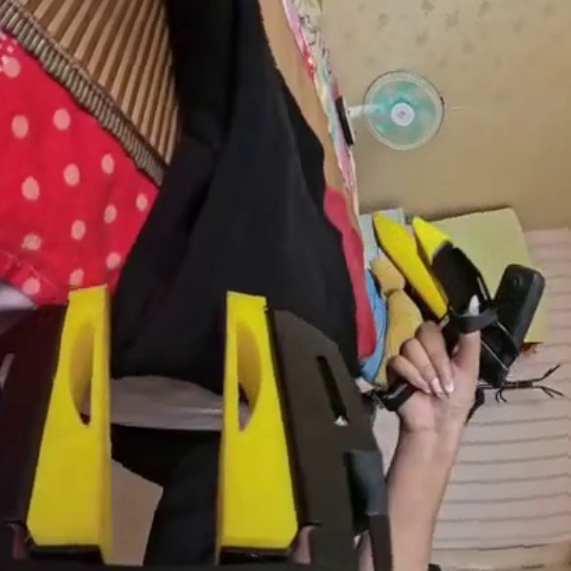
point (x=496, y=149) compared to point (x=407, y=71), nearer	point (x=407, y=71)
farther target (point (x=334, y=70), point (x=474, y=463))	point (x=474, y=463)
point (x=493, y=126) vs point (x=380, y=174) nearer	point (x=493, y=126)
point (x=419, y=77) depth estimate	2.1 metres
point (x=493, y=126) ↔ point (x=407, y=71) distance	1.0 metres
